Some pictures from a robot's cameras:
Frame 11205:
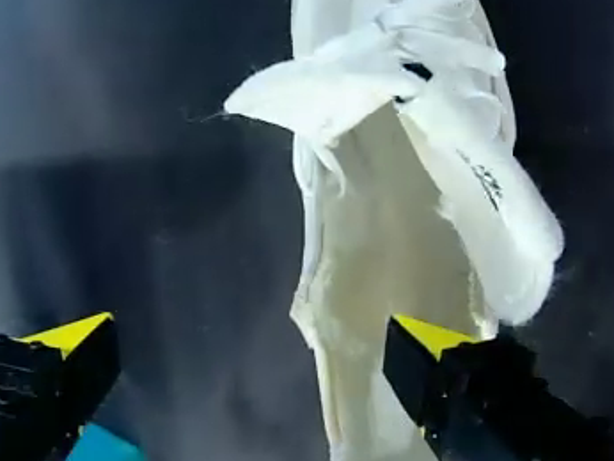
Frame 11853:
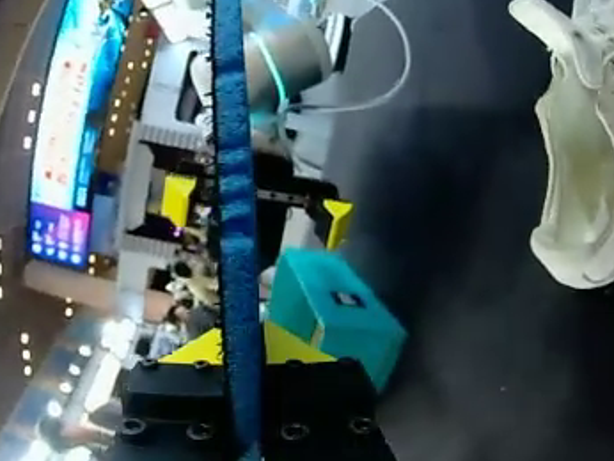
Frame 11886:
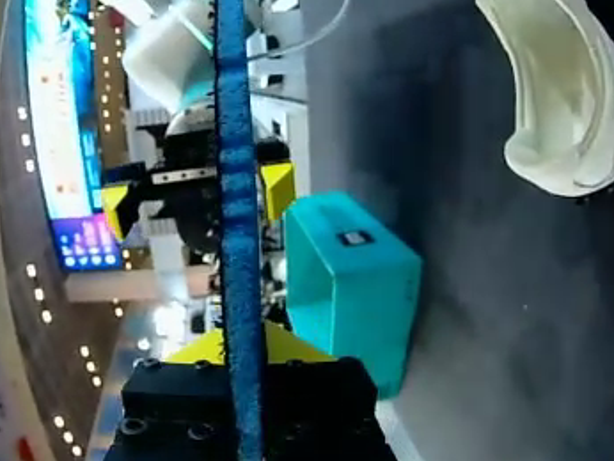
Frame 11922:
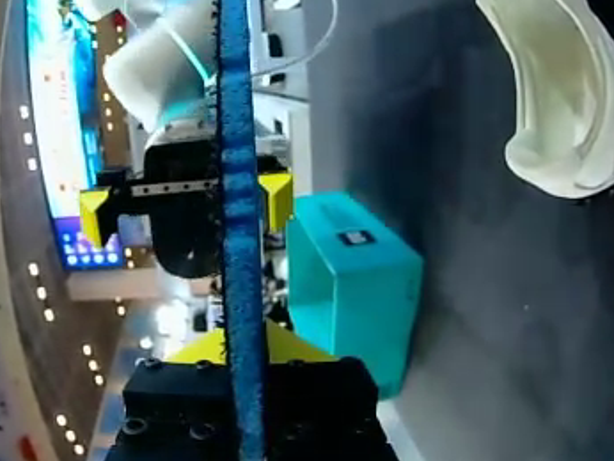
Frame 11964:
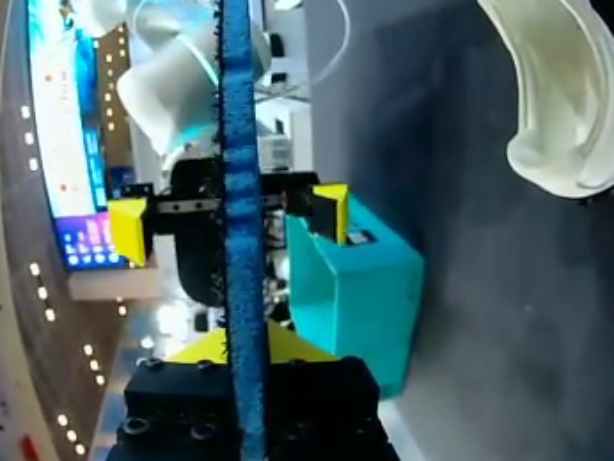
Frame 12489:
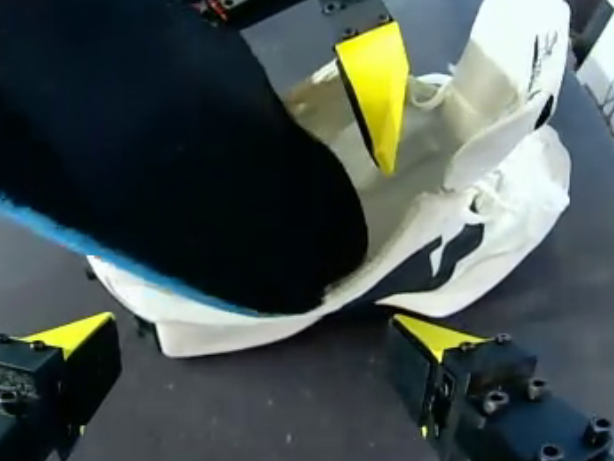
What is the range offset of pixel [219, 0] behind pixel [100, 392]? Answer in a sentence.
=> The depth of pixel [219, 0] exceeds that of pixel [100, 392] by 1.6 inches.
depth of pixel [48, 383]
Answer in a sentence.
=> In this image, the depth of pixel [48, 383] is roughly 2.4 inches.
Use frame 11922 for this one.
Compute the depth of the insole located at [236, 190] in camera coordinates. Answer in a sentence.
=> The insole located at [236, 190] has a depth from the camera of 2.8 inches.
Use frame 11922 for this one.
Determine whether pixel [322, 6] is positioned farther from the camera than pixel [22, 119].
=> no
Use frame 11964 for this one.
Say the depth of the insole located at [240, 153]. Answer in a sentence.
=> Seen from the camera, the insole located at [240, 153] lies at a depth of 2.9 inches.
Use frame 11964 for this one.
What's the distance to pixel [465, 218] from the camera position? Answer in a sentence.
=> The distance from the camera to pixel [465, 218] comes out to 16.9 inches.
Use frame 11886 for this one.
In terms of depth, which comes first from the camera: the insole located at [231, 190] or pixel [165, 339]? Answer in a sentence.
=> Out of the insole located at [231, 190] and pixel [165, 339], closest to the camera is the insole located at [231, 190].
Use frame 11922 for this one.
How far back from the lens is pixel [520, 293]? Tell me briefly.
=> Measured from the camera, pixel [520, 293] is 13.5 inches away.
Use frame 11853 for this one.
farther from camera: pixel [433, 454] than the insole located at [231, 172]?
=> yes
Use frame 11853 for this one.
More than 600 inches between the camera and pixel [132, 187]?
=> no
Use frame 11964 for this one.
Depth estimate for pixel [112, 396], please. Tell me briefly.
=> Pixel [112, 396] lies at roughly 273.9 inches from the camera.
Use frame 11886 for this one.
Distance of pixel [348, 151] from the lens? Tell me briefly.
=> The camera sees pixel [348, 151] at a depth of 30.8 inches.
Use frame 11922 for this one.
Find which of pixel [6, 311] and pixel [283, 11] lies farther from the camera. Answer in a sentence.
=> Checking pixel [6, 311] against pixel [283, 11], the farther from the camera turns out to be pixel [6, 311].
